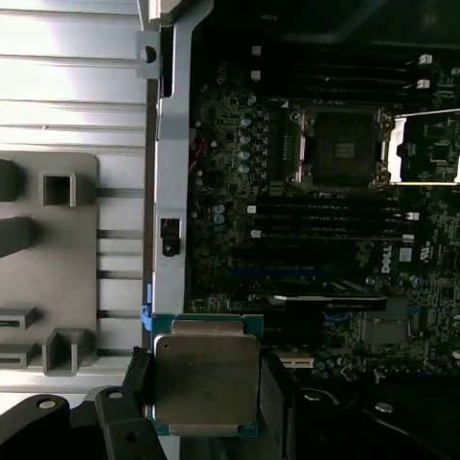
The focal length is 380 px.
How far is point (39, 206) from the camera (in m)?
0.354
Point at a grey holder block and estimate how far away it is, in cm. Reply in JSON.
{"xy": [68, 350], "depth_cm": 36.1}
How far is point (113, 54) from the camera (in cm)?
34.5
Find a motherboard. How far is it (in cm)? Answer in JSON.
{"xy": [341, 206], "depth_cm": 35.1}
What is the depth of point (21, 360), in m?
0.347
